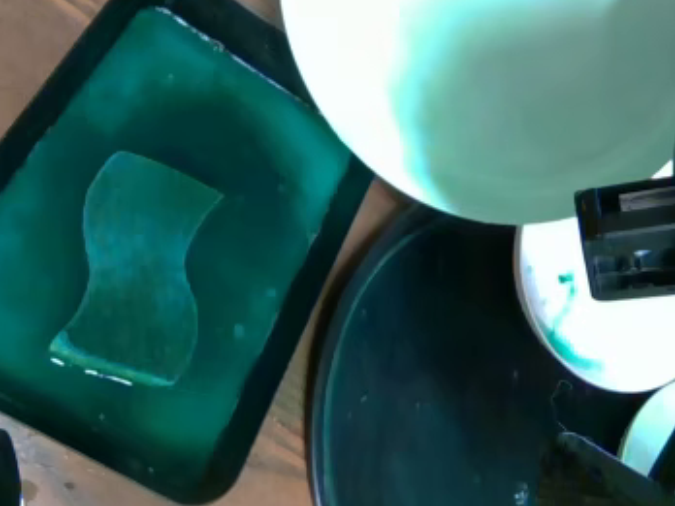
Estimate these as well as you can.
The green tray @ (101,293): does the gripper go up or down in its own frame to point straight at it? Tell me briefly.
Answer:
Move down.
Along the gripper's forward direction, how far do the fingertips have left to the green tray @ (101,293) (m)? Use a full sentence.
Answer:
Counting only the direction the gripper points, the green tray @ (101,293) is ahead of the jaw tips by 0.23 meters.
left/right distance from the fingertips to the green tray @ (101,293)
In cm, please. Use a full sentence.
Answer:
The side offset from the fingertips to the green tray @ (101,293) works out to 10 centimeters to the left.
